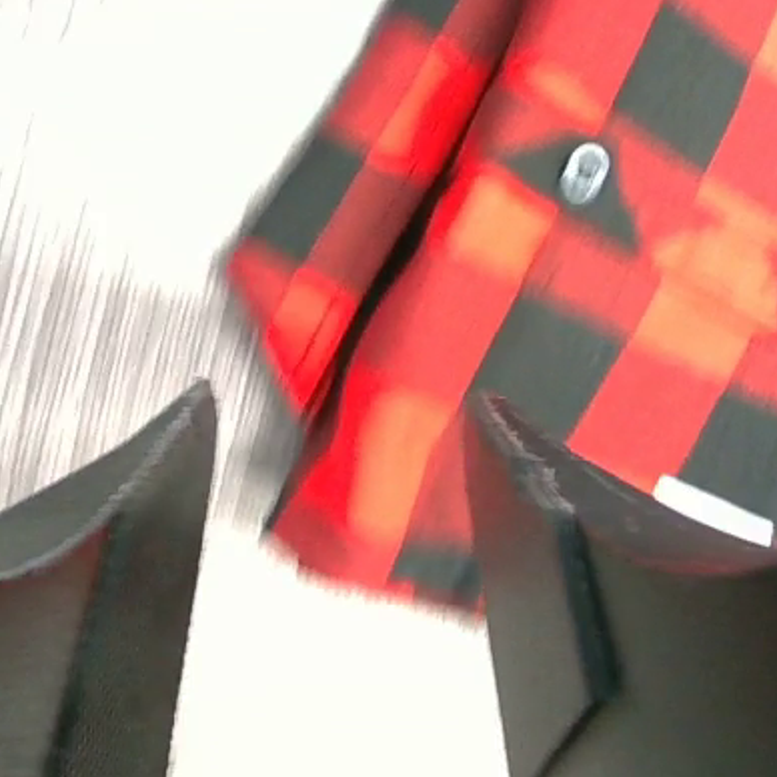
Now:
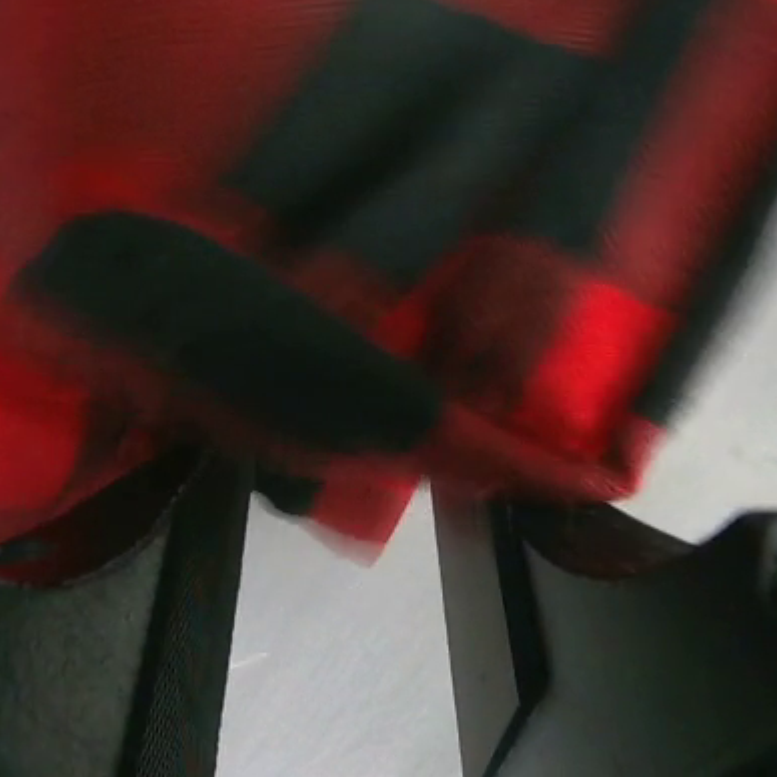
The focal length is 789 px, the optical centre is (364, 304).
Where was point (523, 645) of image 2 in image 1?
on the gripper
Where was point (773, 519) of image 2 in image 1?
on the gripper
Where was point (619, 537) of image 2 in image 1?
on the gripper
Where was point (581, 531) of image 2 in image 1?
on the gripper
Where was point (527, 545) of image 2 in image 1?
on the gripper
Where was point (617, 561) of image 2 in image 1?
on the gripper
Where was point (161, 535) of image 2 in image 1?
on the gripper
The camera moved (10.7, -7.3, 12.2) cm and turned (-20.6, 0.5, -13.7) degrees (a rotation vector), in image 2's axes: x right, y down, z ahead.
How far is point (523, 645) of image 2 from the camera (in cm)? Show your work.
Match in image 1: it moves with the camera, so can't triangulate
Estimated depth ~ 6.9 cm
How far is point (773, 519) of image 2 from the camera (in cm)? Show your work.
Match in image 1: it moves with the camera, so can't triangulate
Estimated depth ~ 3.6 cm
